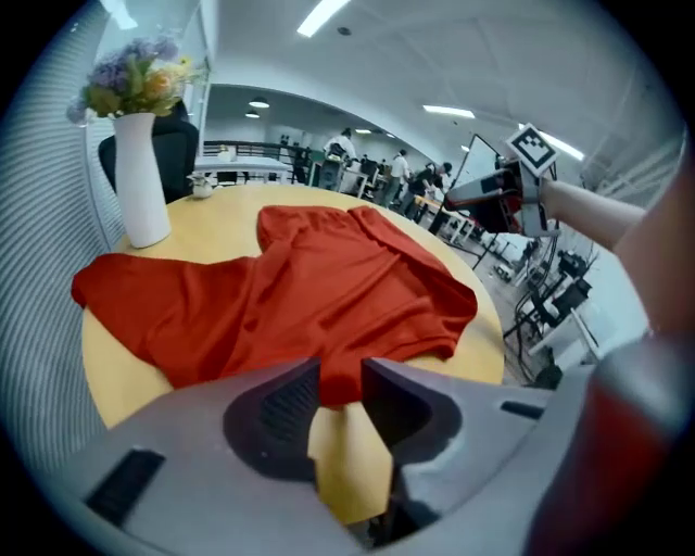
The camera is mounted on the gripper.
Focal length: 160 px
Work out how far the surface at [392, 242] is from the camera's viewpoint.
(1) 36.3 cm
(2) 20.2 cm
(1)
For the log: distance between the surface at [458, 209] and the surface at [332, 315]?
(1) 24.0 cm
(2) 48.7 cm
(1)
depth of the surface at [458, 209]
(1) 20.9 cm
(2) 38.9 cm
(1)
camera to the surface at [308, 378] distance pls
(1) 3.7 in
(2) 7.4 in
(1)
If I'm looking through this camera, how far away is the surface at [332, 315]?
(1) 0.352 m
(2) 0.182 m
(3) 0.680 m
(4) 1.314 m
(2)
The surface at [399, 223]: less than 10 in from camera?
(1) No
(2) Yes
(1)
